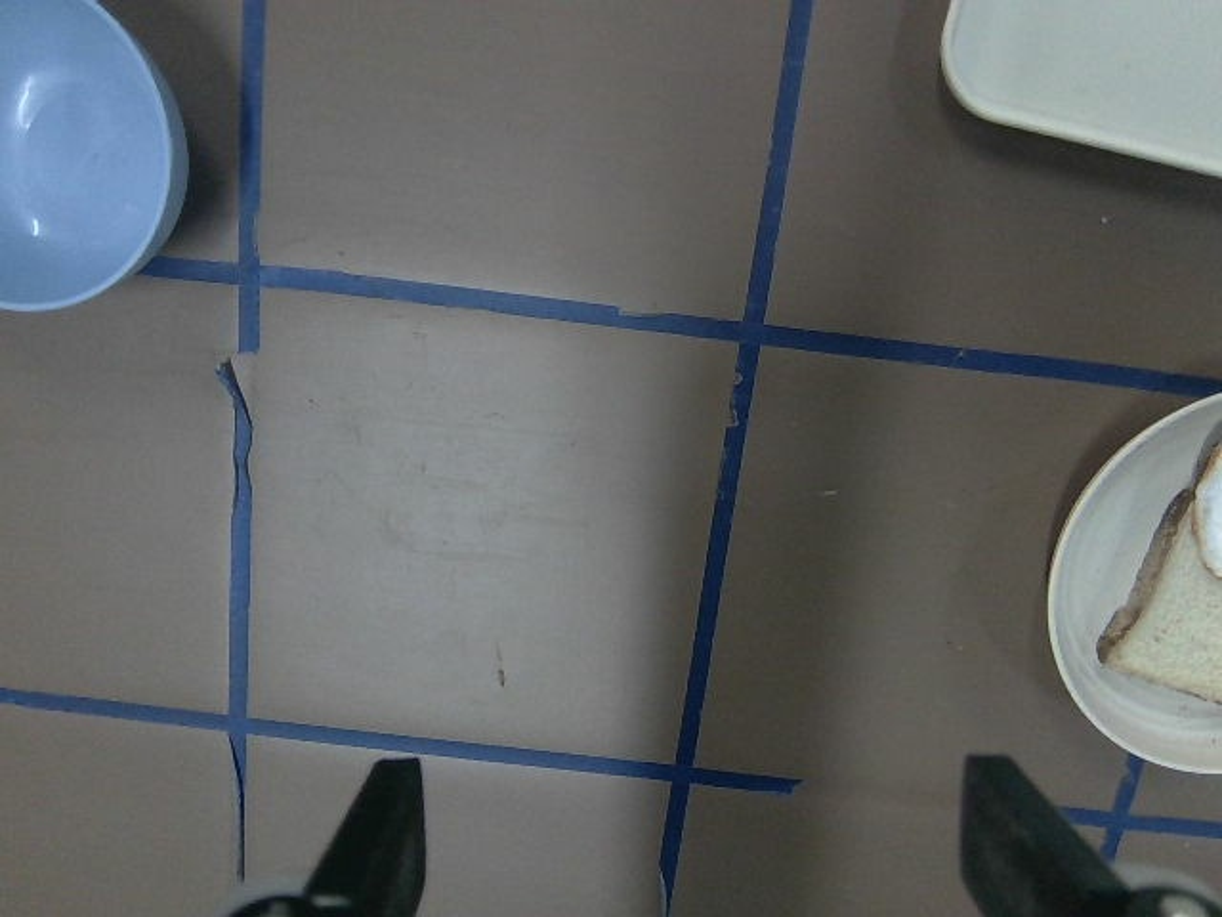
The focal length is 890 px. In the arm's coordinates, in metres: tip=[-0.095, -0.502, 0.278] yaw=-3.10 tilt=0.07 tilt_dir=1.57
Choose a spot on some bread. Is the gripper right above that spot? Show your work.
Bread: pixel (1165, 639)
Spot straight below the gripper: (646, 472)
Gap right in the picture ≈ 0.255 m
Gap up in the picture ≈ -0.087 m
Picture right, in the arm's axes = (cos(yaw), sin(yaw)) = (cos(-3.10), sin(-3.10)) = (-0.999, -0.042)
Picture up, in the arm's axes = (-sin(yaw), cos(yaw)) = (0.042, -0.999)
Move = gap right × picture right + gap up × picture up = 0.255 × (-0.999, -0.042) + (-0.087) × (0.042, -0.999) = (-0.258, 0.076) m
New position = tip + move = (-0.095, -0.502) + (-0.258, 0.076) = (-0.353, -0.426) m
Length of the move = √((-0.258)² + 0.076²) = 0.269 m
Lined up (within 0.02 m)? 0.269 ≥ 0.02, so no
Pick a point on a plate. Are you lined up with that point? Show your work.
Plate: pixel (1169, 726)
Spot straight below the gripper: (646, 472)
Gap right in the picture ≈ 0.267 m
Gap up in the picture ≈ -0.139 m
Picture right, in the arm's axes = (cos(yaw), sin(yaw)) = (cos(-3.10), sin(-3.10)) = (-0.999, -0.042)
Picture up, in the arm's axes = (-sin(yaw), cos(yaw)) = (0.042, -0.999)
Move = gap right × picture right + gap up × picture up = 0.267 × (-0.999, -0.042) + (-0.139) × (0.042, -0.999) = (-0.273, 0.128) m
New position = tip + move = (-0.095, -0.502) + (-0.273, 0.128) = (-0.368, -0.374) m
Length of the move = √((-0.273)² + 0.128²) = 0.302 m
Lined up (within 0.02 m)? 0.302 ≥ 0.02, so no
